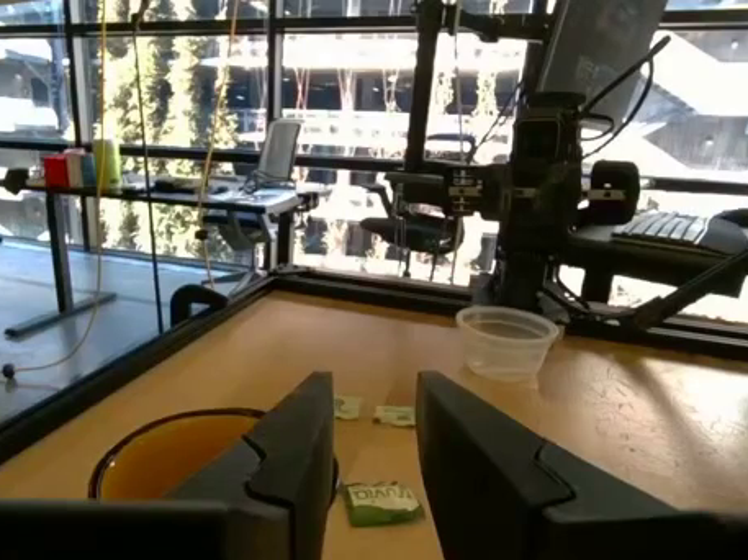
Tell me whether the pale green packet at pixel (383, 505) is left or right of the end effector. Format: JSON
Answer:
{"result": "right"}
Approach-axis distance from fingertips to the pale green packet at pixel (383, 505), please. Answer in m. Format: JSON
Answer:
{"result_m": 0.195}
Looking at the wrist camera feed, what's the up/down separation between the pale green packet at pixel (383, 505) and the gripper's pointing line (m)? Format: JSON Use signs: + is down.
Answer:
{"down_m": 0.199}
